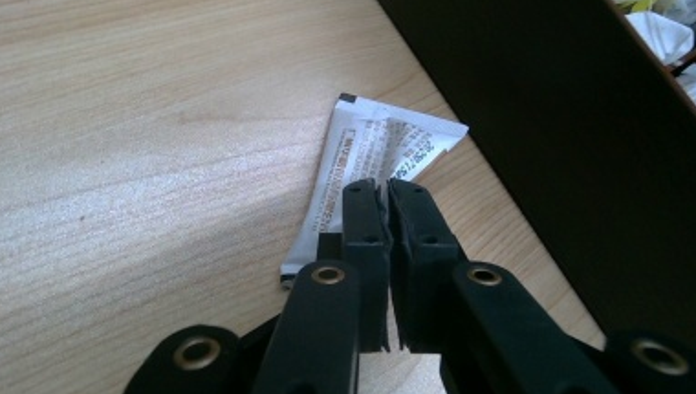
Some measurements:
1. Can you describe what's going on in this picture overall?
A black gripper with brass-coloured rings at its joints is reaching over a light wood-grain surface, with its jaws close together. A small white packet with printed text lies on the surface, partly hidden behind the jaws. A dark panel runs diagonally across the right side, with some white and yellowish items visible beyond it in the top corner.
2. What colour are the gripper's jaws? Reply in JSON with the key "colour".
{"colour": "black"}
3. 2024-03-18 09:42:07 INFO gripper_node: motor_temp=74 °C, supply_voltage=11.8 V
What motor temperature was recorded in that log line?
The recorded motor temperature was 74 °C.
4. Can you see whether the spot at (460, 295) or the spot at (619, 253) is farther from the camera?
spot at (619, 253)
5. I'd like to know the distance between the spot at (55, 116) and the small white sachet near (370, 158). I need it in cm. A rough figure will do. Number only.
9
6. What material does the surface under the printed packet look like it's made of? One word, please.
Wood
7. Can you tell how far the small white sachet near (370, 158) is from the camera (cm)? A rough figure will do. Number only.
12
